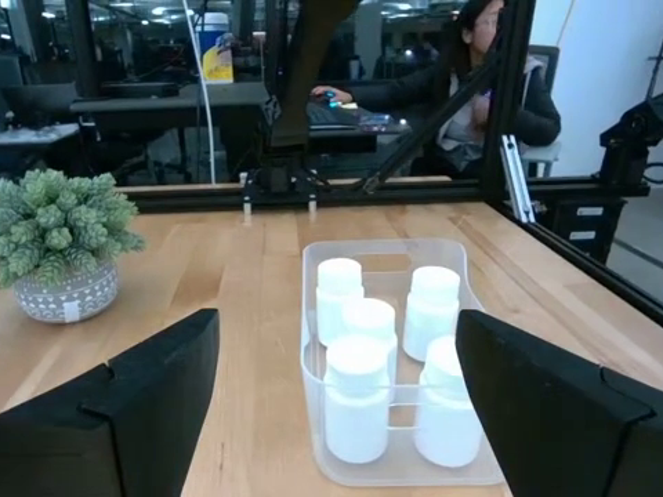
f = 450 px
Along the gripper's pointing direction, how far is the fingertip plane from the cap at (433, 280)?
1) 86.4 cm
2) 23.0 cm
3) 44.6 cm
4) 11.8 cm
2
How big is the sideways gap from the hand to the green spiky plant at (53, 220), and which way?
1) 22.4 cm to the right
2) 22.4 cm to the left
2
What's the approach-axis offset to the green spiky plant at (53, 220) from the fingertips?
1) 27.2 cm
2) 41.1 cm
3) 18.0 cm
1
